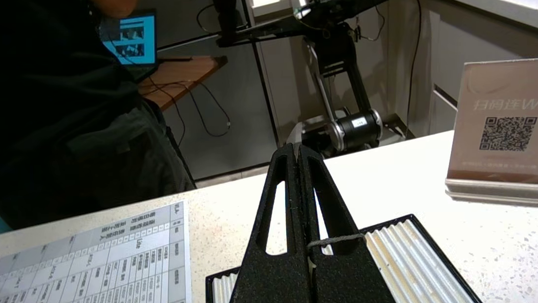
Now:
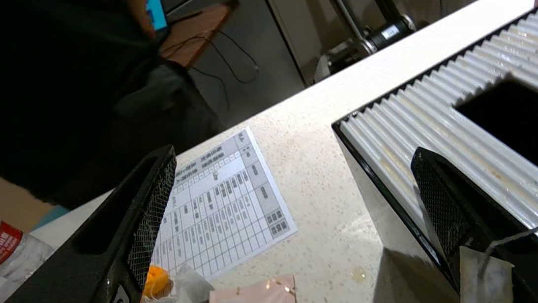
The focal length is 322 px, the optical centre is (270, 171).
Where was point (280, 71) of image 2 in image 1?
[257, 125]
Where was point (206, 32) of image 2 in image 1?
[188, 81]
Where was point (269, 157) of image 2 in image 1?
[194, 240]
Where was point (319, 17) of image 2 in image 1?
[303, 88]
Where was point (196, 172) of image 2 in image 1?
[122, 233]
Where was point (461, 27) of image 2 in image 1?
[394, 160]
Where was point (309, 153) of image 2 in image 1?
[230, 247]
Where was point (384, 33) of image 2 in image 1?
[354, 122]
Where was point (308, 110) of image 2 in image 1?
[244, 200]
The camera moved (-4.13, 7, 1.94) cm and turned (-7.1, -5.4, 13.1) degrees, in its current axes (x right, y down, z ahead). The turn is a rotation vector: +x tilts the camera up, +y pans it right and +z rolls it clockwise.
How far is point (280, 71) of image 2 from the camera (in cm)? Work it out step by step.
In image 1: (257, 125)
Lens distortion: small
Without the rotation = (257, 125) rotated by (7.1, 5.4, -13.1) degrees = (272, 85)
Disparity in y = 85 - 71 = 14 px
Pixels from centre = 85 - 171 = -86 px
Depth = (focal length * move down - pixels from centre * move ahead) / disparity = (322 * 7 - (-86) * 1.94) / 14 = (2254 - (-166.84)) / 14 = 2420.84 / 14 = 172.9 cm
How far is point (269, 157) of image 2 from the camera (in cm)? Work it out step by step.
In image 1: (194, 240)
Lens distortion: small
Without the rotation = (194, 240) rotated by (7.1, 5.4, -13.1) degrees = (239, 210)
Disparity in y = 210 - 157 = 53 px
Pixels from centre = 210 - 171 = 39 px
Depth = (focal length * move down - pixels from centre * move ahead) / disparity = (322 * 7 - 39 * 1.94) / 53 = (2254 - 75.66) / 53 = 2178.34 / 53 = 41.1 cm
